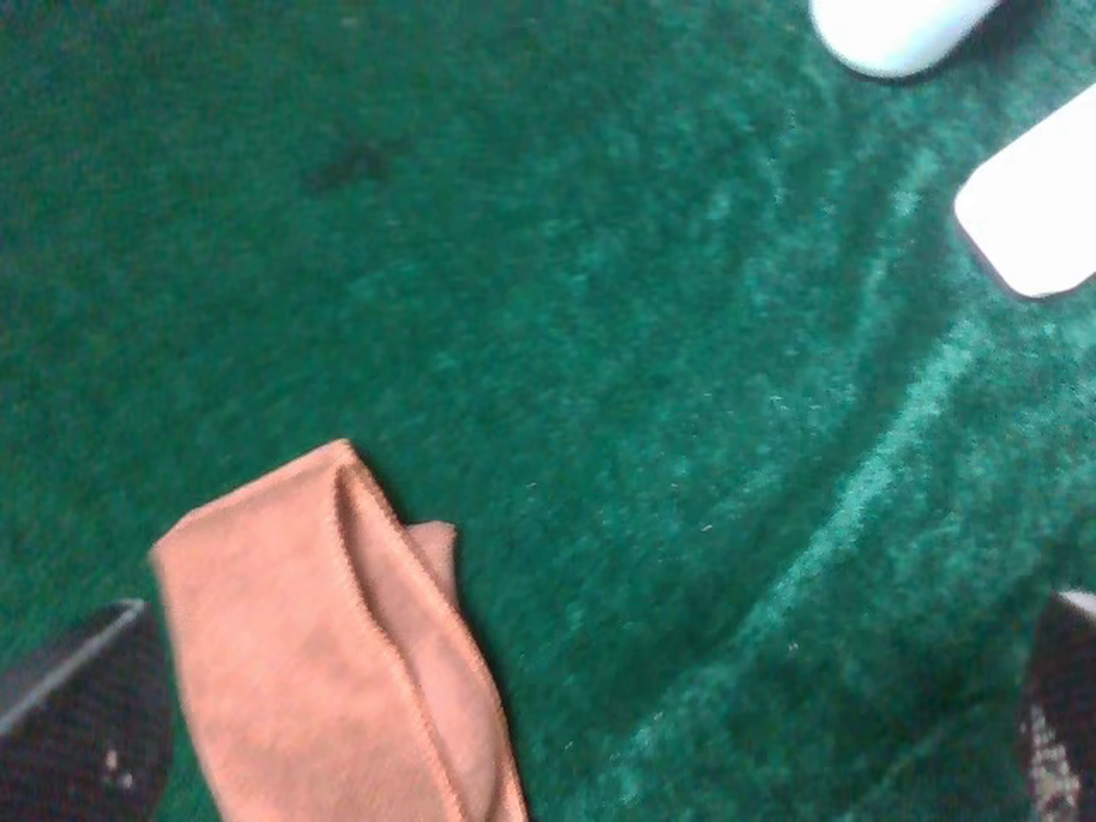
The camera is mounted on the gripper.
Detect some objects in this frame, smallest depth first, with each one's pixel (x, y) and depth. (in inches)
- orange folded cloth: [329, 668]; 14.0 in
- white rectangular object: [1030, 209]; 17.3 in

